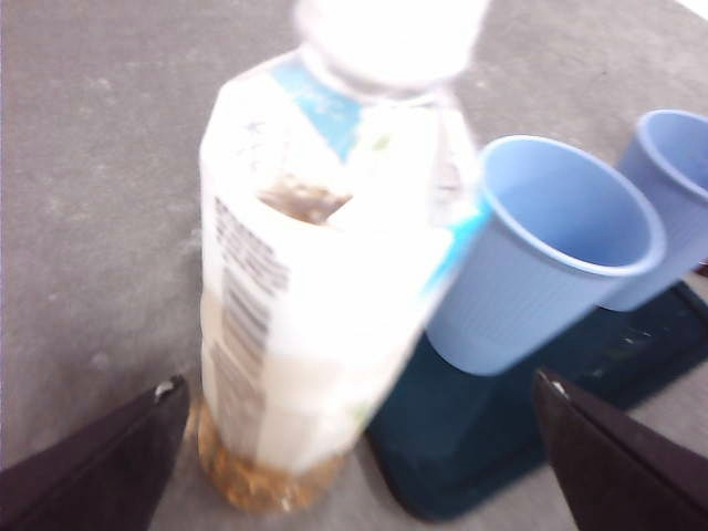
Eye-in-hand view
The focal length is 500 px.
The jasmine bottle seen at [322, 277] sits 10 centimetres from the camera.
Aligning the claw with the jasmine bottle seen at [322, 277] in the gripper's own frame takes 1 centimetre to the left and 4 centimetres up.
